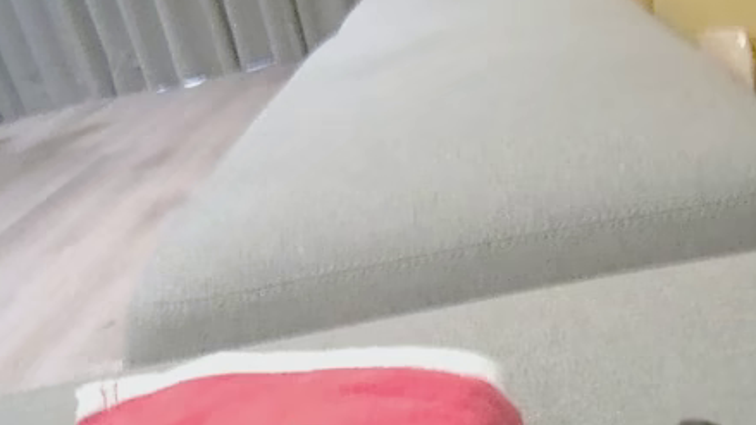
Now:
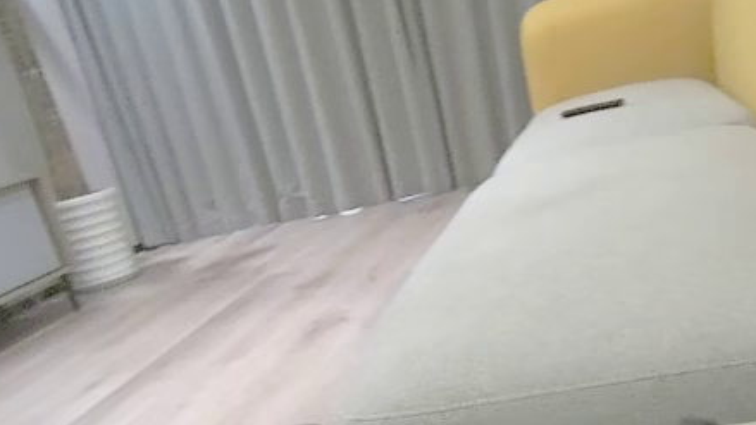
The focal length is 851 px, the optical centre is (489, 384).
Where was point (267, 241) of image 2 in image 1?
[101, 117]
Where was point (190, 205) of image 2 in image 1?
[10, 78]
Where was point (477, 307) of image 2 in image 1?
[297, 174]
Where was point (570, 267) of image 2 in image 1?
[398, 129]
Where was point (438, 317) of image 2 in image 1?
[255, 187]
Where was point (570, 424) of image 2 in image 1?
[394, 296]
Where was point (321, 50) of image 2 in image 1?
out of view
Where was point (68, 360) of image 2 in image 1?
out of view
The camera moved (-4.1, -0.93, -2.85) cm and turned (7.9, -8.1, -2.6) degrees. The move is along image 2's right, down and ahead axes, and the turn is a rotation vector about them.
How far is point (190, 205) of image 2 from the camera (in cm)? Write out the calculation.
Match in image 1: (10, 78)
Lens distortion: small
Corrected for the turn = (10, 78) rotated by (-7.9, 8.1, 2.6) degrees = (182, 203)
Shift in x = 182 − 190 = -8 px, too small to triangulate
Estimated depth ≈ 404.1 cm
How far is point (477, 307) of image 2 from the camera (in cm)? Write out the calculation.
Match in image 1: (297, 174)
Lens distortion: small
Corrected for the turn = (297, 174) rotated by (-7.9, 8.1, 2.6) degrees = (430, 293)
Shift in x = 430 − 477 = -47 px
Pixels from centre = 430 − 489 = -59 px
Depth = (focal length × move right − pixels from centre × move ahead) ÷ shift = (851 × (-4.1) − (-59) × (-2.85)) ÷ (-47) = (-3489.1 − 168.15) ÷ (-47) = -3657.25 ÷ (-47) = 77.8 cm
